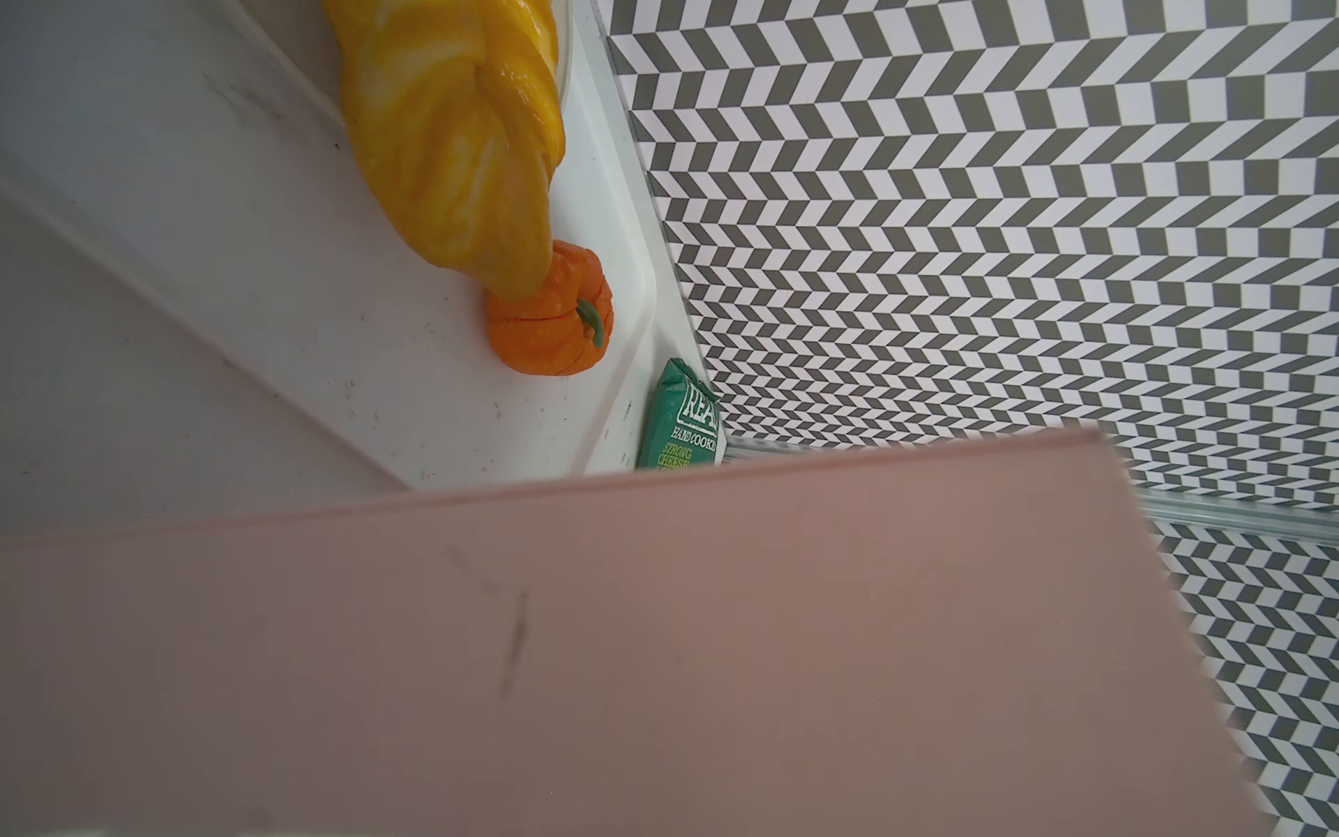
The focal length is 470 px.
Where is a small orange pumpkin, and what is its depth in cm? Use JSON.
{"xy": [555, 319], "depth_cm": 25.9}
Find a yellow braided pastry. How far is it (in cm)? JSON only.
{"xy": [457, 145], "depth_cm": 16.3}
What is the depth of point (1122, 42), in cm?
27.6
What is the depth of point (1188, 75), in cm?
27.8
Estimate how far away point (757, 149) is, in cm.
38.1
